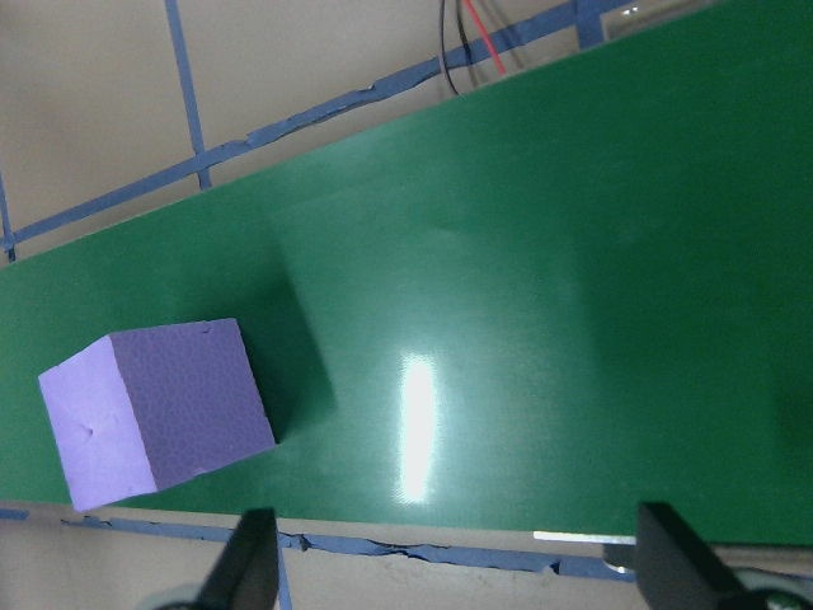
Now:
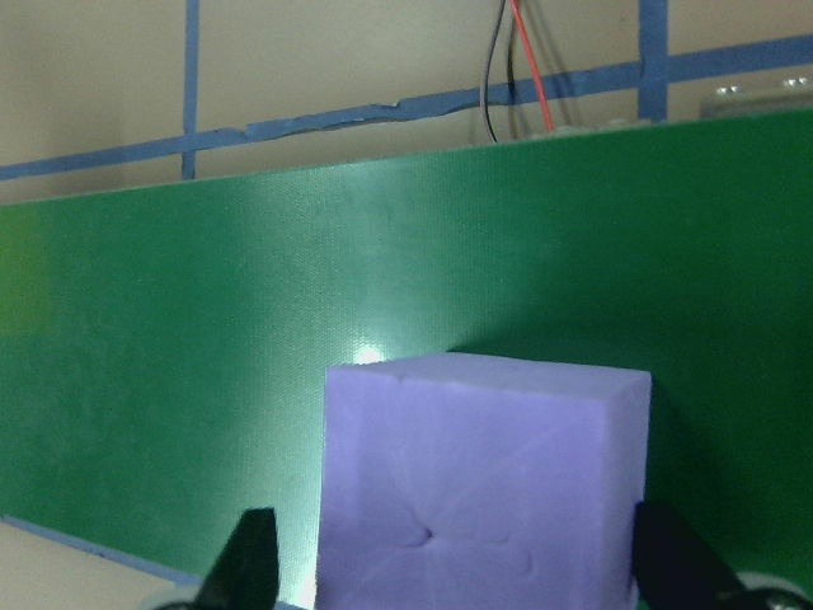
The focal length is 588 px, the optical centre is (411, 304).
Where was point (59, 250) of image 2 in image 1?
[113, 275]
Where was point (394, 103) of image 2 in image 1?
[369, 86]
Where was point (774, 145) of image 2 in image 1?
[670, 51]
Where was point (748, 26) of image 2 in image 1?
out of view
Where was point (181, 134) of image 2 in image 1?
[192, 155]
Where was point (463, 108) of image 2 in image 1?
[429, 77]
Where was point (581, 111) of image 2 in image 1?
[531, 57]
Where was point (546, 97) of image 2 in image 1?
[497, 50]
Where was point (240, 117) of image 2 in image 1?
[240, 129]
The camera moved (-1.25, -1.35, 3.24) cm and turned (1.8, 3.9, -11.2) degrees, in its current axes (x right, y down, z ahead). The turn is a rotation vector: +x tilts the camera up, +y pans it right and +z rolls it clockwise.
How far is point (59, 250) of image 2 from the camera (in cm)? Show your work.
Match in image 1: (113, 275)
Lens distortion: small
Corrected for the turn = (113, 275) rotated by (-1.8, -3.9, 11.2) degrees = (72, 229)
Parallax in y = 229 - 250 = -21 px
Pixels from centre = 229 - 304 = -75 px
Depth = (focal length · move down - pixels from centre · move ahead) / parallax = (588 · (-1.35) - (-75) · 3.24) / (-21) = (-793.8 - (-243)) / (-21) = -550.8 / (-21) = 26.2 cm
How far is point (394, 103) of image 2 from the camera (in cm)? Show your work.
Match in image 1: (369, 86)
Lens distortion: small
Corrected for the turn = (369, 86) rotated by (-1.8, -3.9, 11.2) degrees = (371, 98)
Parallax in x = 371 - 394 = -23 px
Pixels from centre = 371 - 411 = -40 px
Depth = (focal length · move right - pixels from centre · move ahead) / parallax = (588 · (-1.25) - (-40) · 3.24) / (-23) = (-735 - (-129.6)) / (-23) = -605.4 / (-23) = 26.3 cm
